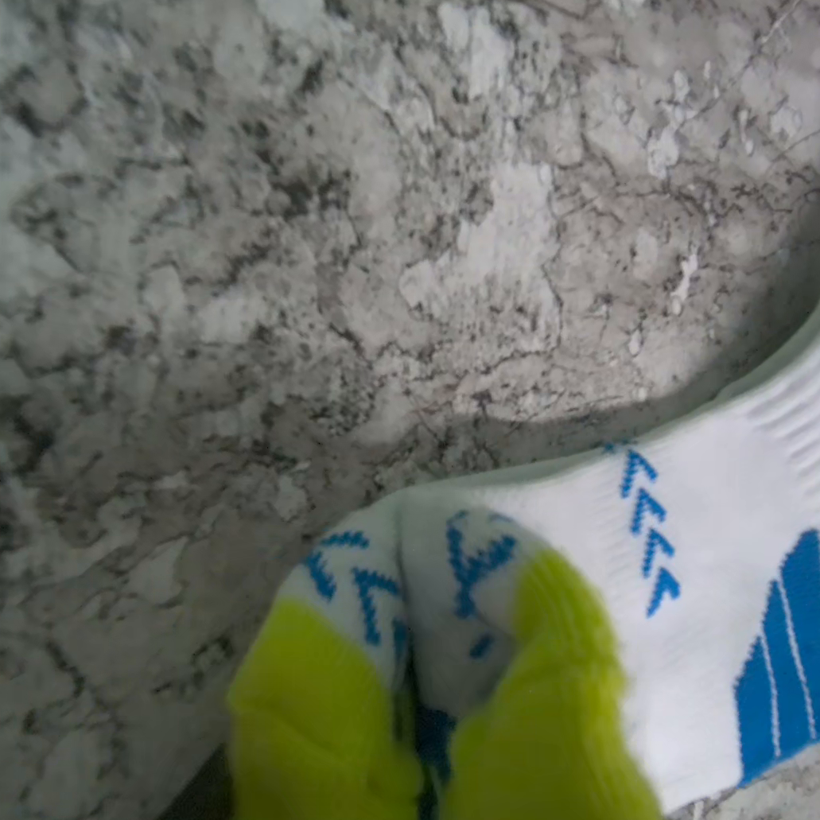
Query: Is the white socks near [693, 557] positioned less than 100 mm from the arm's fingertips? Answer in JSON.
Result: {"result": true}
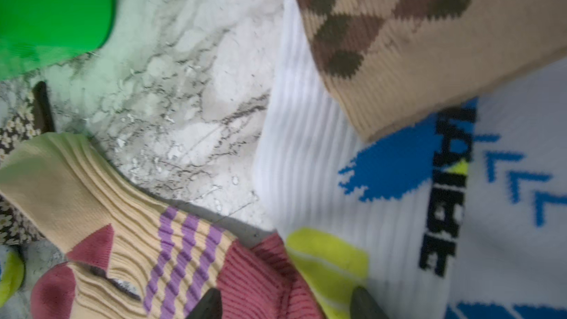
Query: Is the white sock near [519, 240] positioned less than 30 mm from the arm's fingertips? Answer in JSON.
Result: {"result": false}
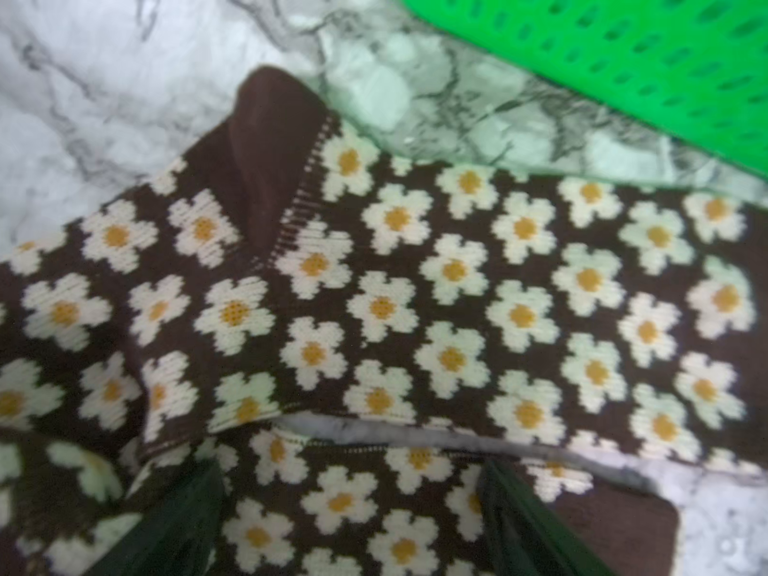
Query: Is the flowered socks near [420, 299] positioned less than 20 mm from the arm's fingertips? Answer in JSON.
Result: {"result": false}
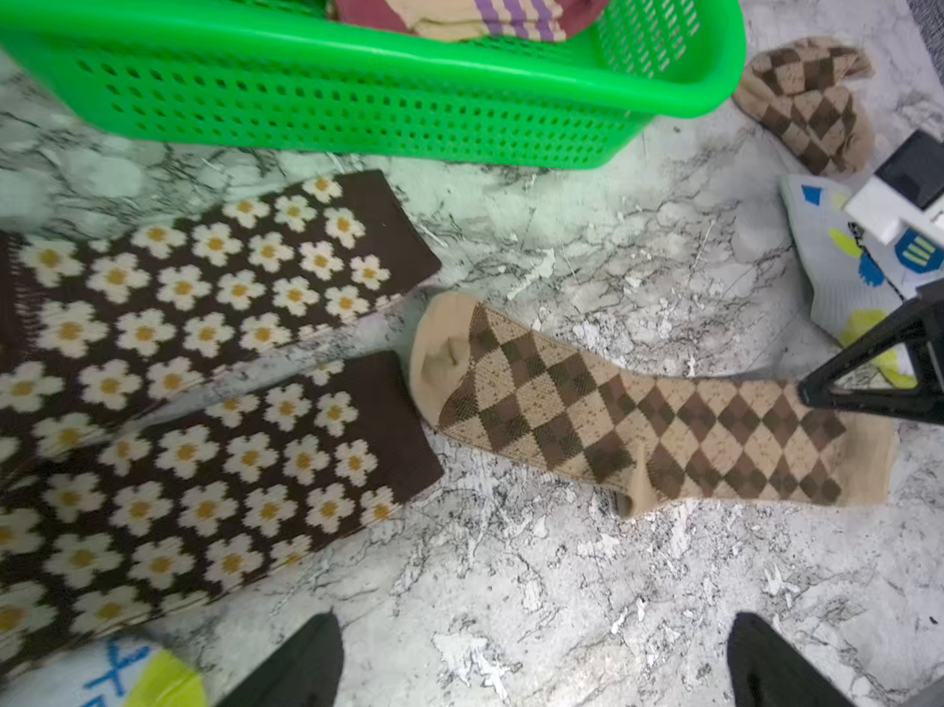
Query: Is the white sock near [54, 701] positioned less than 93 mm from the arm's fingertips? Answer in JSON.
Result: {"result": false}
